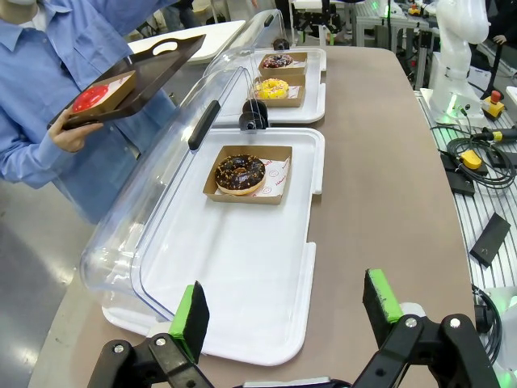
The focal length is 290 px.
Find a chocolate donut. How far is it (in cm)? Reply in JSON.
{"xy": [241, 173], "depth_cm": 52.5}
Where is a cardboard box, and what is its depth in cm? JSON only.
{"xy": [275, 153], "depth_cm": 56.3}
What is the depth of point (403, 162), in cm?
52.9
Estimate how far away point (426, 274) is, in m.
0.373
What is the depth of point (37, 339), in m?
1.217
